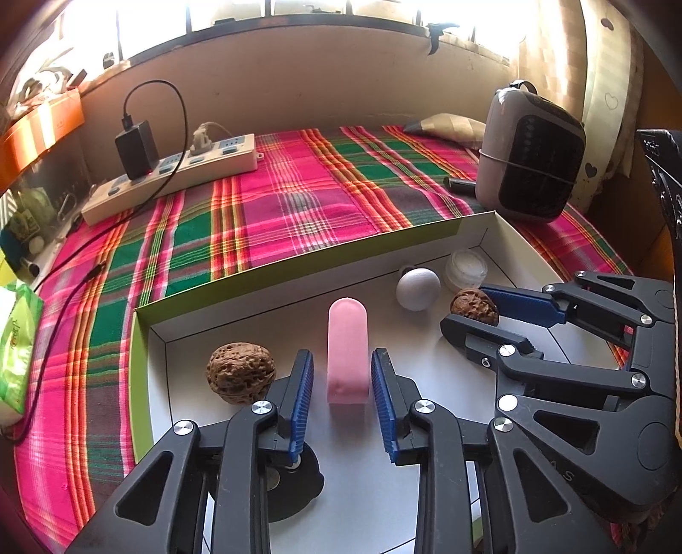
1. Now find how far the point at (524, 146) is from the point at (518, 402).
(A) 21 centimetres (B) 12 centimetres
A
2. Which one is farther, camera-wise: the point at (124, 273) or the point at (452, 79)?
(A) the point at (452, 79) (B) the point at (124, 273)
A
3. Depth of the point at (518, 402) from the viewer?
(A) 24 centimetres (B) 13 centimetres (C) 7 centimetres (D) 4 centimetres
C
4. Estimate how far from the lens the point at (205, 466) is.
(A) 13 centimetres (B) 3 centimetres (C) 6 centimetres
C
